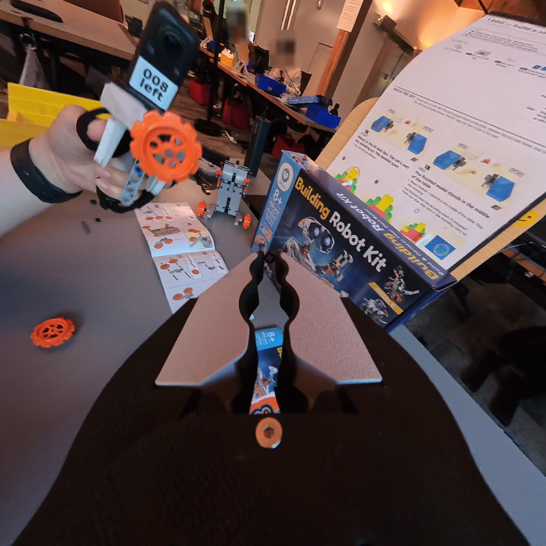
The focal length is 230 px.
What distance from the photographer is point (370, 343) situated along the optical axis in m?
0.075

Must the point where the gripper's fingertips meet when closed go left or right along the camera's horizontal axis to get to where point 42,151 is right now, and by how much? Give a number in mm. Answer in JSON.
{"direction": "left", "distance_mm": 231}

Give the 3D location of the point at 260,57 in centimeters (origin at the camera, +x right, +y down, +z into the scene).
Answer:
(-20.7, -369.3, 391.7)

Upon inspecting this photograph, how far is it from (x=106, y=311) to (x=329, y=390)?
0.373 m

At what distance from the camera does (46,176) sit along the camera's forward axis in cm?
24.2

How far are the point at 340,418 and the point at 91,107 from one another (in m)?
0.856

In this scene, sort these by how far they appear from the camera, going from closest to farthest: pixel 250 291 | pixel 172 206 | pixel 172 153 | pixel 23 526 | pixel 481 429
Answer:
1. pixel 250 291
2. pixel 172 153
3. pixel 23 526
4. pixel 481 429
5. pixel 172 206

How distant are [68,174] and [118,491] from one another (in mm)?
309

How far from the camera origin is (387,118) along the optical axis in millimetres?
391

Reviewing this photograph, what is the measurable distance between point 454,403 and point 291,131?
399.8cm

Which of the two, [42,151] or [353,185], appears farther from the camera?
[353,185]

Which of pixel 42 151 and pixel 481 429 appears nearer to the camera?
pixel 42 151

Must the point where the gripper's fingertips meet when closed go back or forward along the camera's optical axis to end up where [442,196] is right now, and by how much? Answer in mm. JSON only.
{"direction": "forward", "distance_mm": 182}

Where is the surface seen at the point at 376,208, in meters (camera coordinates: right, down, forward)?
(0.179, -0.112, 0.397)

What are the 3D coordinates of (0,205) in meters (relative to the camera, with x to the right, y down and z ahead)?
(-0.288, -0.071, 0.242)

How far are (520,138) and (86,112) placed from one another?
0.473 metres

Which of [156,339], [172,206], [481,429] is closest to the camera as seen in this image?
[156,339]

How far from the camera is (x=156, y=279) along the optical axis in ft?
1.305

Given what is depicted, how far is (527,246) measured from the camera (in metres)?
1.132

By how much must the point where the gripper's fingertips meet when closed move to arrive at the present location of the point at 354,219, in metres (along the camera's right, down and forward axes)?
(0.106, -0.055, 0.140)

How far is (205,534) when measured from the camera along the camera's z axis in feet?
0.124

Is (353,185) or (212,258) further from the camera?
(212,258)

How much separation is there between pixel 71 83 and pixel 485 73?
2251mm

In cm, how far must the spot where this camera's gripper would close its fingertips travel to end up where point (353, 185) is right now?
34.4

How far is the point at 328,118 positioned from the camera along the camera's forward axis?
215.3 centimetres

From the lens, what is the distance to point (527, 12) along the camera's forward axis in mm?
3841

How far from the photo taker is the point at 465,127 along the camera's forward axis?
1.058 feet
